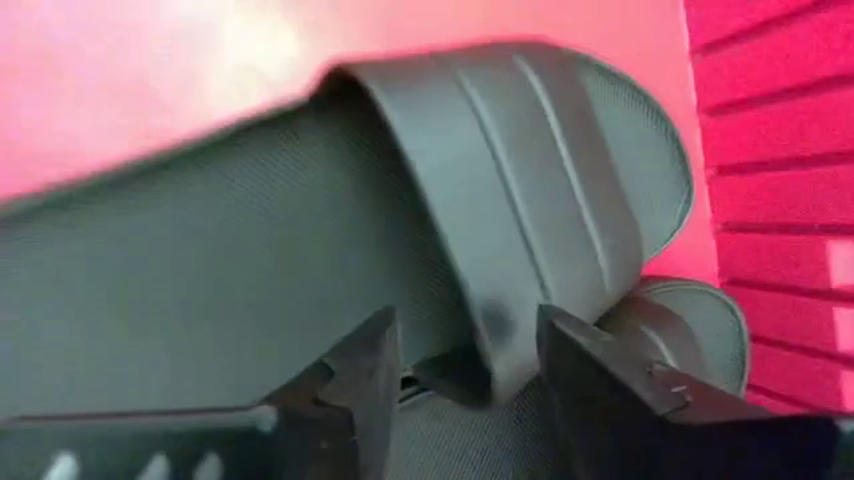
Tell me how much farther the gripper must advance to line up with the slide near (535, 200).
31 millimeters
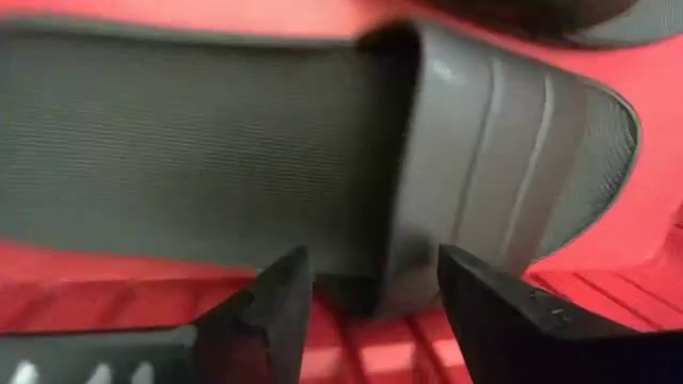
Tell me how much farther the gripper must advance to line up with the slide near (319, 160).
34 millimeters
